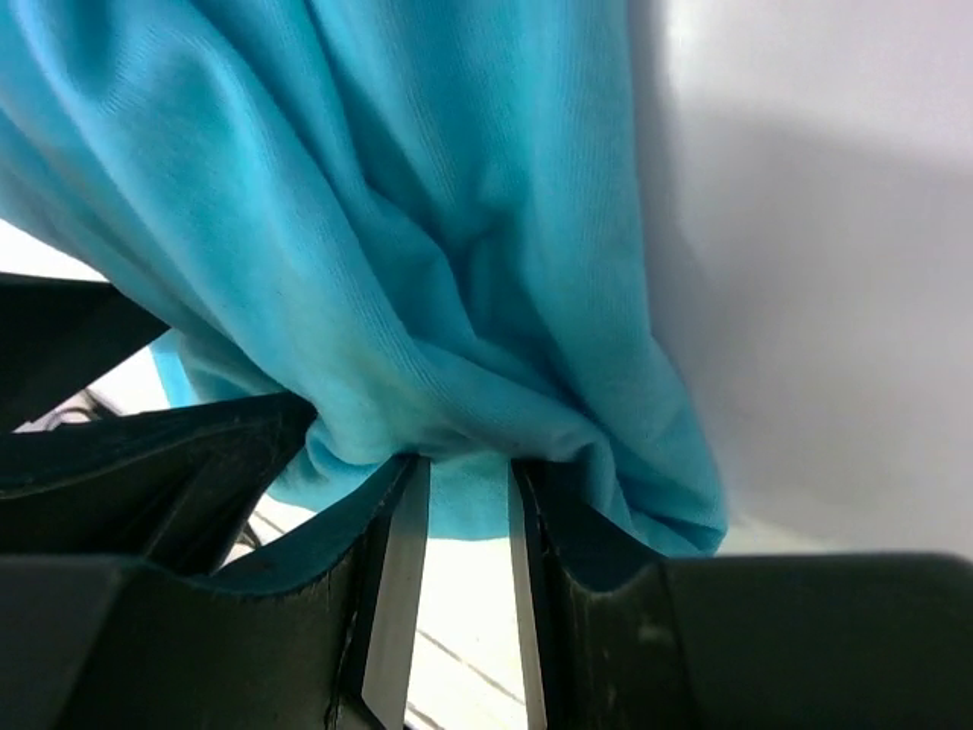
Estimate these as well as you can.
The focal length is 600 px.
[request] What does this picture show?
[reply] A close-up of crumpled blue fabric with the black fingers of a gripper at the bottom and left of the view.
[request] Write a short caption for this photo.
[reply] Black gripper fingers close to folds of blue fabric.
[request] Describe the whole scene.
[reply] Folded blue fabric fills much of the upper left and middle of the view, hanging down toward two dark gripper fingers at the bottom. More black parts reach in from the left. The background is mostly pale, with a smooth whitish area on the right and a few thin dark lines near the bottom.
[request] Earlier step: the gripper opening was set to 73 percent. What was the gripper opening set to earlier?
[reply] It was set to 73 percent.
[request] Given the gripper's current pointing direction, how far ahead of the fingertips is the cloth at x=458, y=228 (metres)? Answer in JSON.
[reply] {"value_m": 0.015}
